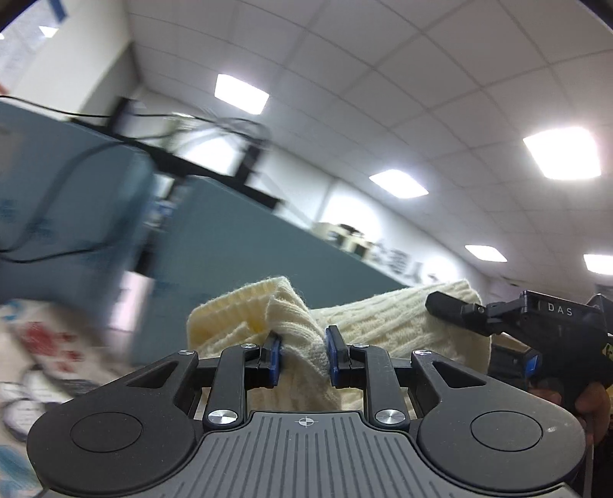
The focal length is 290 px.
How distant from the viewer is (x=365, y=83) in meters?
1.910

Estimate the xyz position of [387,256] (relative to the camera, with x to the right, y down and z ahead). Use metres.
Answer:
(1.164, -0.070, 4.098)

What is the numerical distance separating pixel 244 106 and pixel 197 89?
2.067 feet

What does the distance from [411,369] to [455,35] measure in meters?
1.895

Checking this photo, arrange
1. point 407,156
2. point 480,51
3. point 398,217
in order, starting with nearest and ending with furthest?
point 480,51 → point 407,156 → point 398,217

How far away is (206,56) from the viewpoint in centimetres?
209.3

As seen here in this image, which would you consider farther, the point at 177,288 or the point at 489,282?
the point at 489,282

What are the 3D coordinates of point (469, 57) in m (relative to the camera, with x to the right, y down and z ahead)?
(0.995, -1.258, 1.218)

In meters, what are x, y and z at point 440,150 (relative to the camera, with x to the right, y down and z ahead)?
(1.227, -1.032, 2.325)

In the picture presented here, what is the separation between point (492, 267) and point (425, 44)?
4.253 m

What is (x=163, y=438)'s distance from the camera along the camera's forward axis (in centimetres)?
5.0

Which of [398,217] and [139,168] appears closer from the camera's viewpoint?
[139,168]

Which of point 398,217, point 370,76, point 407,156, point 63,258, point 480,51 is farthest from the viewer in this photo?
point 398,217

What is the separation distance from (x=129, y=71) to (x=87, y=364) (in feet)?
11.865

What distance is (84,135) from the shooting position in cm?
24.3

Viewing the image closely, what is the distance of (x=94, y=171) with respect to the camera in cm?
25.2

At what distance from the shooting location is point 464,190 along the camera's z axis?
108.96 inches

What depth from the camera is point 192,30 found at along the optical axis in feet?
5.731

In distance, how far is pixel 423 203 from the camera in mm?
3496

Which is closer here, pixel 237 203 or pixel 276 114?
pixel 237 203

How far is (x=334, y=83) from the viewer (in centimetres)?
204.0

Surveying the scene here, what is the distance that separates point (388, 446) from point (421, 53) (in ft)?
6.714

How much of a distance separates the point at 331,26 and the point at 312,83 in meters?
0.711
